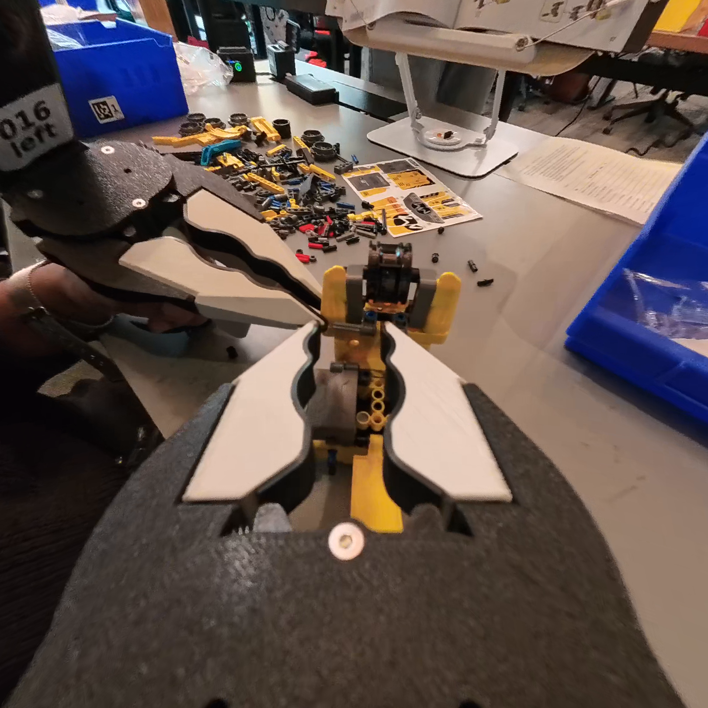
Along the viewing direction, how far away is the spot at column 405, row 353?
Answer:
11.0 centimeters
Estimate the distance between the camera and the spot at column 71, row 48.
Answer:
41.7 centimeters
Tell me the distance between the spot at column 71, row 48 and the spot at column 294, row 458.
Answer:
68.6 centimeters
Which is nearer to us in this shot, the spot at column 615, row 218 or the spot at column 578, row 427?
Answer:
the spot at column 578, row 427
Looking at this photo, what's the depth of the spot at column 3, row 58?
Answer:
10.9 centimeters
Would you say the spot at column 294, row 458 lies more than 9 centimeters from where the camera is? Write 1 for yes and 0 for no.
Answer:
0
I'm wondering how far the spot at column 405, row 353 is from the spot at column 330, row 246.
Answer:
25.1 centimeters
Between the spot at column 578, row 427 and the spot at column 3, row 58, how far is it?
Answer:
35.0 centimeters
